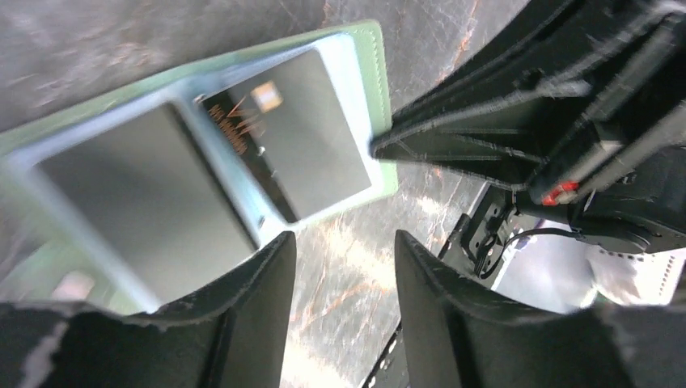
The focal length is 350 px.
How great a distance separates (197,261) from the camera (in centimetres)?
16.0

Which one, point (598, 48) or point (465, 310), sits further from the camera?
point (598, 48)

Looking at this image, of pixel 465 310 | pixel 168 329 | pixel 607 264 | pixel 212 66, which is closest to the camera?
pixel 168 329

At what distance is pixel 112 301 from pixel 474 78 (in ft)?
0.598

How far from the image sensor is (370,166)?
18.3 centimetres

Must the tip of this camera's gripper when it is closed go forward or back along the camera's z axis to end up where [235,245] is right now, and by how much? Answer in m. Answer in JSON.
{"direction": "forward", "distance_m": 0.021}

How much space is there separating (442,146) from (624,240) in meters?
0.203

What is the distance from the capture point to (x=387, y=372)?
0.993 ft

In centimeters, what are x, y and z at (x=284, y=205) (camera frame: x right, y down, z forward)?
(-3.2, 0.5, 17.3)

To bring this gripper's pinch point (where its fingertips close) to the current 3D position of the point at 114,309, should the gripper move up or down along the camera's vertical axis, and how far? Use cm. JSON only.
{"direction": "down", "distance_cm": 3.2}

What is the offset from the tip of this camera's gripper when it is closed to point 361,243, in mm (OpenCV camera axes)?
(11, 16, 99)

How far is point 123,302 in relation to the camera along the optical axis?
152 millimetres

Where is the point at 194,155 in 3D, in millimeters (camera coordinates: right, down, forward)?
(-64, -17, 146)

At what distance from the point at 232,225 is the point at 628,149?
0.549ft

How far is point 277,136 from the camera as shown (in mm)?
149

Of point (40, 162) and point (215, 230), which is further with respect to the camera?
point (215, 230)

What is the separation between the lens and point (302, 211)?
0.178 meters

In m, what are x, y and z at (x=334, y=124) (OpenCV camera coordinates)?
(-0.006, -0.032, 0.158)

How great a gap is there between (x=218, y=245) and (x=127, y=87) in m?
0.076

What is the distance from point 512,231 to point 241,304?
369 millimetres

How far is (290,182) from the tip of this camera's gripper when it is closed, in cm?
3.9

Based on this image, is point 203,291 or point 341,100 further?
point 341,100

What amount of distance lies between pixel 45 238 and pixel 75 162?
0.036 m

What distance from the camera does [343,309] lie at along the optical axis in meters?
0.250

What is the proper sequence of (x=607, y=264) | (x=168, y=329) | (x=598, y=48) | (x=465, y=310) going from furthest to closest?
(x=607, y=264) → (x=598, y=48) → (x=465, y=310) → (x=168, y=329)

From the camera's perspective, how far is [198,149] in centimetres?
14.7

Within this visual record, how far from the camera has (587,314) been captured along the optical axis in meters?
0.034
